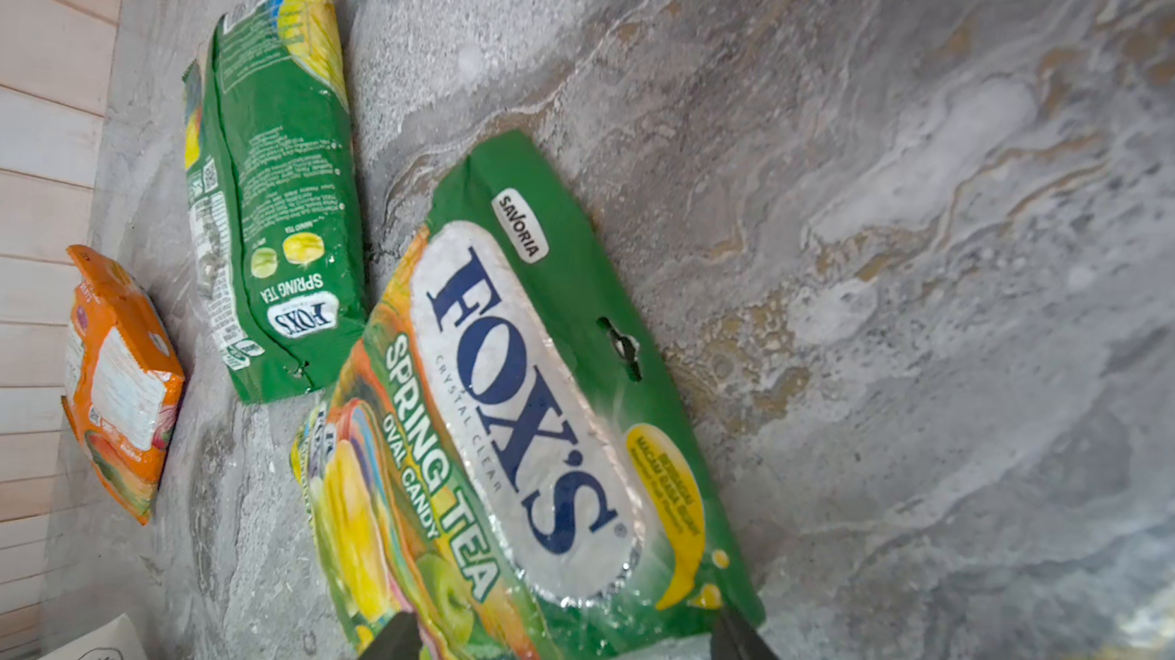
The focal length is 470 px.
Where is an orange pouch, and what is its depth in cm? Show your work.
Location: (123, 369)
Edges: (118, 501), (127, 273)
Span in pixels = sqrt((127 - 118)^2 + (501 - 273)^2) = 228 px
True span ≈ 16.1 cm
Depth = focal length * true span / span in pixels = 470 * 16.1 / 228 = 33.2 cm
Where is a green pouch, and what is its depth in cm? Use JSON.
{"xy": [269, 125], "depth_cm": 18.9}
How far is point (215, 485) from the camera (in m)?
0.298
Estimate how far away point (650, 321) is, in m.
0.129
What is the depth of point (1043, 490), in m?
0.087
